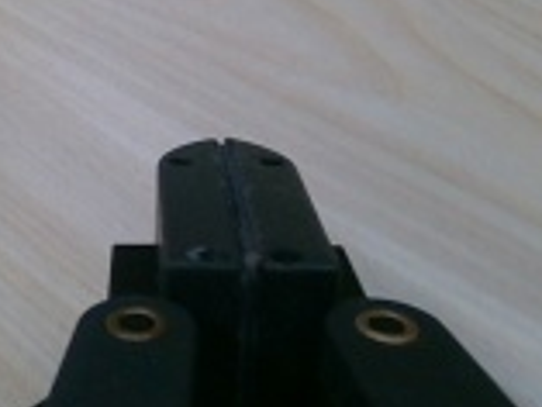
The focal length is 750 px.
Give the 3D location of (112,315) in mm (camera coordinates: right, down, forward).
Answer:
(-15, 11, 72)

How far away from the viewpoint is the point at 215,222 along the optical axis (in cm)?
8.6

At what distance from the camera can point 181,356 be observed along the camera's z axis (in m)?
0.067

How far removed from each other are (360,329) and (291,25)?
0.129m

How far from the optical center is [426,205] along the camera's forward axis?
0.551ft

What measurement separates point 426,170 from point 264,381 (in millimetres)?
101

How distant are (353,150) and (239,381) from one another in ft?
0.330

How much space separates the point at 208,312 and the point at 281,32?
123 mm

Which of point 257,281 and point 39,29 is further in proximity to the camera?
point 39,29

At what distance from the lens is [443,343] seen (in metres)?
0.073

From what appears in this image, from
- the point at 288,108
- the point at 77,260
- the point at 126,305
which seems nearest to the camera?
the point at 126,305

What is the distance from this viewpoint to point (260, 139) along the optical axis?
17.4 centimetres

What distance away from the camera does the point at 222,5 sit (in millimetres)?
192

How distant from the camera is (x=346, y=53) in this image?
0.186 m

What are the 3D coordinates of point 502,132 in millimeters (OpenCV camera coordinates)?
(51, -16, 178)

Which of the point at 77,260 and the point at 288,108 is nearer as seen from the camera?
the point at 77,260

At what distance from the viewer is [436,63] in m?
0.186

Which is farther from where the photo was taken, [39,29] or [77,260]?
[39,29]

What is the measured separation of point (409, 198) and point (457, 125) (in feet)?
0.074

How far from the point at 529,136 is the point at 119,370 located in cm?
13.6

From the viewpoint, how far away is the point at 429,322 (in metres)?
0.076

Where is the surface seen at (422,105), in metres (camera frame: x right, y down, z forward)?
(0.034, -0.023, 0.180)

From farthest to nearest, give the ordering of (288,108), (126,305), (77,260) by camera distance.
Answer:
(288,108), (77,260), (126,305)
